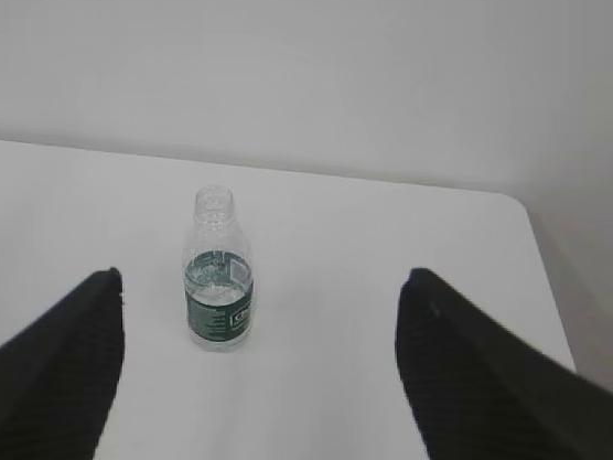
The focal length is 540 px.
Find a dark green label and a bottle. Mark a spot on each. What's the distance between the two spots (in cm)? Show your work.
Dark green label: at (214, 322), depth ≈ 46.3 cm
Bottle: at (217, 250), depth ≈ 42.2 cm
Gap across the image ≈ 6.7 cm
Depth gap = 46.3 - 42.2 = 4.1 cm
Straight-line distance = √(gap across the image² + depth gap²) = √(6.7² + 4.1²) = 7.9 cm
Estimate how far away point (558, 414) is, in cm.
7.2
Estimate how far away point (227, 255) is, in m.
0.43
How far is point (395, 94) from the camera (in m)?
0.61
